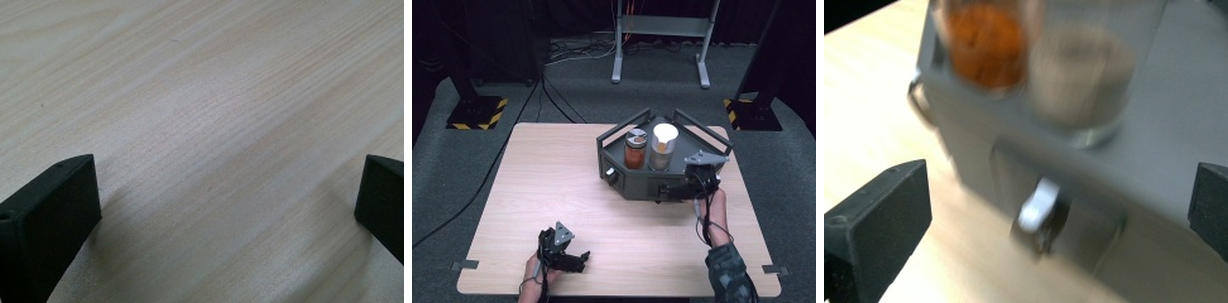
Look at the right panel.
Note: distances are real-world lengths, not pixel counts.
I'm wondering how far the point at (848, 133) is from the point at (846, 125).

17mm.

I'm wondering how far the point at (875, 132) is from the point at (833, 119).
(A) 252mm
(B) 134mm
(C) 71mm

C

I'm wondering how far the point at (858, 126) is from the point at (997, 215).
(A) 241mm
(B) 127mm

A

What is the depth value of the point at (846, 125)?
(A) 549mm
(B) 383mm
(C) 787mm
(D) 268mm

B

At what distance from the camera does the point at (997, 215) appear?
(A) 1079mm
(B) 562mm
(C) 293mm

C

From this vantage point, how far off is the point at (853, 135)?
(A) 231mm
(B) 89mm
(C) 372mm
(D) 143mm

C

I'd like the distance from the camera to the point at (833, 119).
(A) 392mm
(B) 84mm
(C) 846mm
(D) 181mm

A

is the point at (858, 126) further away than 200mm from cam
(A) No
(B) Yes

B

